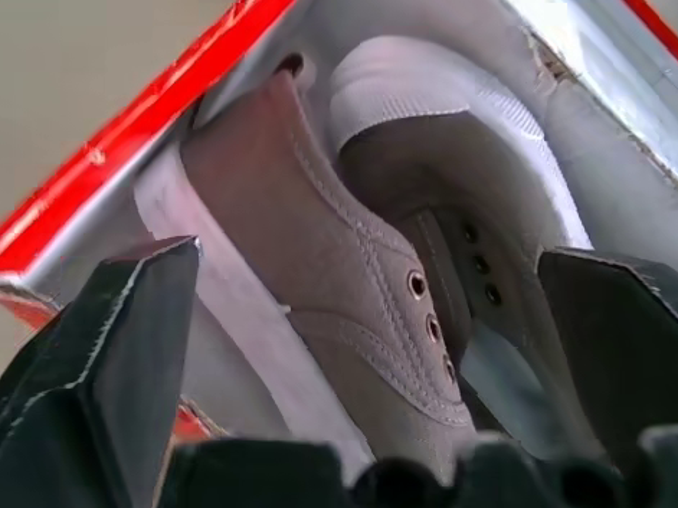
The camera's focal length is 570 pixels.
how far is the surface at <101, 405> from the shoes located at <367, 246> in real life
No need to be exact.
7 centimeters
Distance from camera: which is greater, the surface at <101, 405> or the shoes located at <367, 246>?
The shoes located at <367, 246>
Along the viewing direction, how far away is the surface at <490, 130>? No need to be exact.
15 centimeters
How far is the surface at <446, 369> away from the surface at <576, 100>? No need to be exact.
8 centimeters
Between the surface at <490, 130> and the surface at <251, 287>, what's the distance? No need to be exact.
8 centimeters
